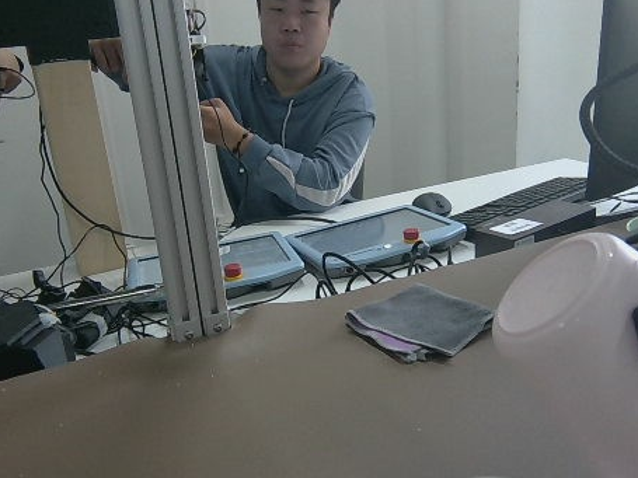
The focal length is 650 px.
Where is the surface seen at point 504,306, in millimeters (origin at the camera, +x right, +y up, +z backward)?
(68, -25, -241)

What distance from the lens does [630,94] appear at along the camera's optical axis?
38.31 inches

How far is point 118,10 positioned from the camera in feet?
2.017

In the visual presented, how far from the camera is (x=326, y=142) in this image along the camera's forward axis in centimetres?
159.9

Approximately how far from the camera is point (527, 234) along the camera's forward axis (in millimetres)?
1071

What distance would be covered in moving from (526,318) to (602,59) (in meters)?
0.818

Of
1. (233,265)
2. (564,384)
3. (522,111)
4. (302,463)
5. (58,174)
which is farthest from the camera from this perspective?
(522,111)

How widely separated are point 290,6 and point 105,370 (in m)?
1.138

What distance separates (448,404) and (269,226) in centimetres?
93.0

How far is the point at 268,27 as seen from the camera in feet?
5.283

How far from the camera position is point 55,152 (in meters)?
1.192

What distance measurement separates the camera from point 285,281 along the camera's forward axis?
110.5 centimetres

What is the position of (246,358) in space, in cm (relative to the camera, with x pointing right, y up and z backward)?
(-7.6, -12.4, -67.3)

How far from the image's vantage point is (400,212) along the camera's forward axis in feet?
4.499

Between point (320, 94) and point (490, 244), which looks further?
point (320, 94)

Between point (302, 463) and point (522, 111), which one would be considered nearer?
point (302, 463)

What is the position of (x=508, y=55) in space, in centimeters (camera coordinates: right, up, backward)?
(67.4, 65.4, -235.2)

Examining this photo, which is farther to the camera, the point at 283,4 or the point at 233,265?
the point at 283,4

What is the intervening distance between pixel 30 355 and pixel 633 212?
3.266 feet

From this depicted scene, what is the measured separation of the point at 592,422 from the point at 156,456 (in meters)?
0.402

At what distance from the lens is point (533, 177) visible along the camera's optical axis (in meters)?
1.639

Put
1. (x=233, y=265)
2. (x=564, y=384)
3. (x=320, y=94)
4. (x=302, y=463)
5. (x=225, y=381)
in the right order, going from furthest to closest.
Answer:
(x=320, y=94), (x=233, y=265), (x=225, y=381), (x=302, y=463), (x=564, y=384)

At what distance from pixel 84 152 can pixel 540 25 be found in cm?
175.7
